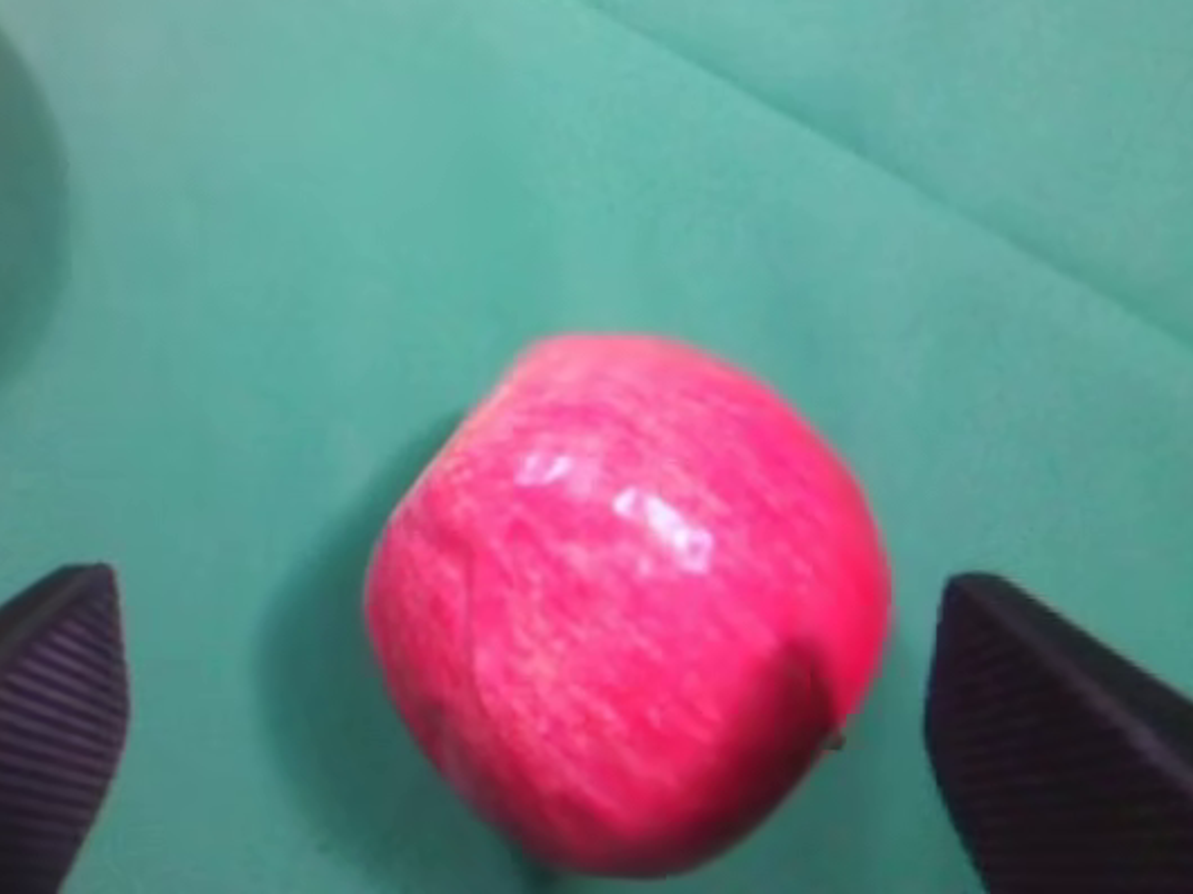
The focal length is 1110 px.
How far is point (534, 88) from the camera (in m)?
0.229
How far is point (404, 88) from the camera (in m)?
0.230
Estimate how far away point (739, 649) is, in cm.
14.4
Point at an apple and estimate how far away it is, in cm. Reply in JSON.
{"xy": [633, 597], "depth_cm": 14.3}
